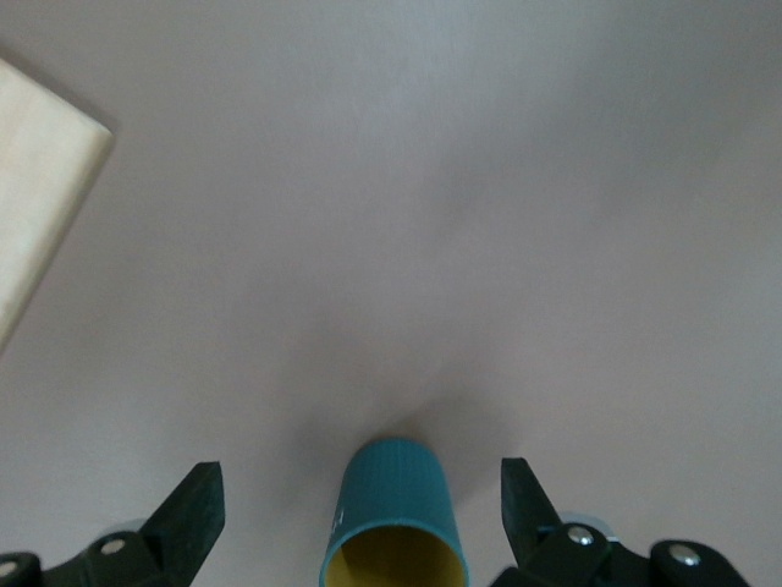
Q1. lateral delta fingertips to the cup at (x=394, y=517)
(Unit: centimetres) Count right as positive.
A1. 1

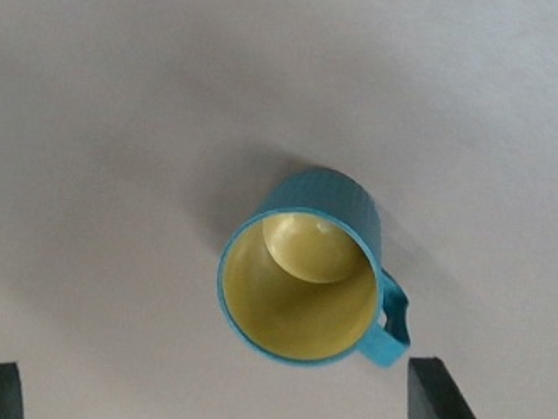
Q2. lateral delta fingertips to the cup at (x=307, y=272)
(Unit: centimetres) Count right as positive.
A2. 4

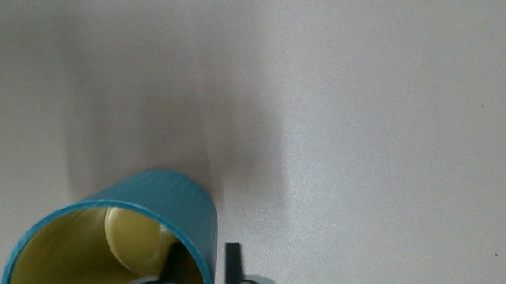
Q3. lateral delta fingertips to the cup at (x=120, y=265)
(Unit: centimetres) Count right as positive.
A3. -6

